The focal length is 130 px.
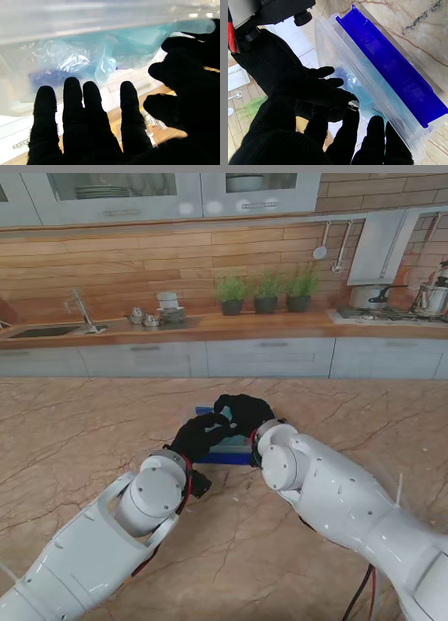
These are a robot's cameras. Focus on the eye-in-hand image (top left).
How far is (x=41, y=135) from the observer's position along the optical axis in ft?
0.305

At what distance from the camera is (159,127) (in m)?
0.391

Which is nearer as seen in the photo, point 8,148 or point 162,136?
point 8,148

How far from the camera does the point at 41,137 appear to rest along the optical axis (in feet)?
0.302

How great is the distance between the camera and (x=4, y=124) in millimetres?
263

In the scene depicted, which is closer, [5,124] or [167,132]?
[5,124]

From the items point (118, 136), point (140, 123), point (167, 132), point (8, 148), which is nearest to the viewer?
point (140, 123)

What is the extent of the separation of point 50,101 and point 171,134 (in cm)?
39.5

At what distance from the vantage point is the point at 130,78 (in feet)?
1.427

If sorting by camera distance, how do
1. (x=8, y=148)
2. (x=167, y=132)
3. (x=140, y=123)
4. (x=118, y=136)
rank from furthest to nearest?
1. (x=167, y=132)
2. (x=118, y=136)
3. (x=8, y=148)
4. (x=140, y=123)

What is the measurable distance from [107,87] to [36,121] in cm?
29.6

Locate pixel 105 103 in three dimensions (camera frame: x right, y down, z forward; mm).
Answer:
(-13, 62, 374)

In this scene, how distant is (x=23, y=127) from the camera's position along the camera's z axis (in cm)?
27.7

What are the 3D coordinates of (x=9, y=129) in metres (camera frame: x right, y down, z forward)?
(-0.226, 0.105, 0.266)

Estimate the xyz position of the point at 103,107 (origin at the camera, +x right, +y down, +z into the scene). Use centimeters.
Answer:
(-1.8, 7.5, 36.9)

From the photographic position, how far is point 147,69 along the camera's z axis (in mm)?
473

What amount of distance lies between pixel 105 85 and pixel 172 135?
0.837 feet

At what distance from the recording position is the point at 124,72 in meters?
0.432

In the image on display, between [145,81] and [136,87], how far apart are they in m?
0.043

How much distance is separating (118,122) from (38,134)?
11.46 inches

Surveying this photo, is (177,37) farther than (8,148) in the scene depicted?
No

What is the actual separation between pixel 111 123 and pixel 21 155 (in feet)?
0.744

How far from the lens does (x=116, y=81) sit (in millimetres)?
411
